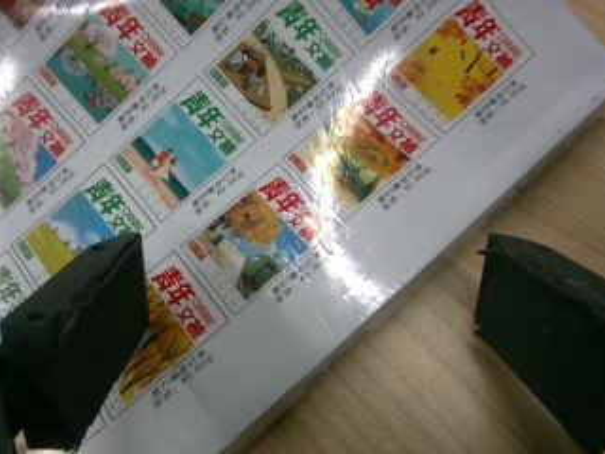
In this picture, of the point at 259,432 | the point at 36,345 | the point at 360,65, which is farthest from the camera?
the point at 360,65

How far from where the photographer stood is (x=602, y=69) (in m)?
0.11

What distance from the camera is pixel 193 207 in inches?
4.64

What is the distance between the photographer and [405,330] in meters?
0.11

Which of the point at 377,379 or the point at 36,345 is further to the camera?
the point at 377,379

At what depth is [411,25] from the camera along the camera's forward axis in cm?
12.4

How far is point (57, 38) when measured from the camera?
0.14m

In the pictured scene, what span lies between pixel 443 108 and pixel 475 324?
0.06 m

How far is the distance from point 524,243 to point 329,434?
0.06m

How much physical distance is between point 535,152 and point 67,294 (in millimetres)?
111

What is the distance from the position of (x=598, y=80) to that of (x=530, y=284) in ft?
0.24

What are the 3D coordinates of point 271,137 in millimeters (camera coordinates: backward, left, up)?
(-121, 9, 26)

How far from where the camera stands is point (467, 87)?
0.12 m

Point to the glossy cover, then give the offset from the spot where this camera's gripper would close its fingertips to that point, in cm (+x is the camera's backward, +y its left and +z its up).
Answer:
(190,161), offset (-1.0, 3.6, 2.6)

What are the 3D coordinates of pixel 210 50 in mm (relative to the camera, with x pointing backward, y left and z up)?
(-130, 30, 57)

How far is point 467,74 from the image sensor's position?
0.387ft

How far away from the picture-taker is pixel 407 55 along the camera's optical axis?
0.12 metres
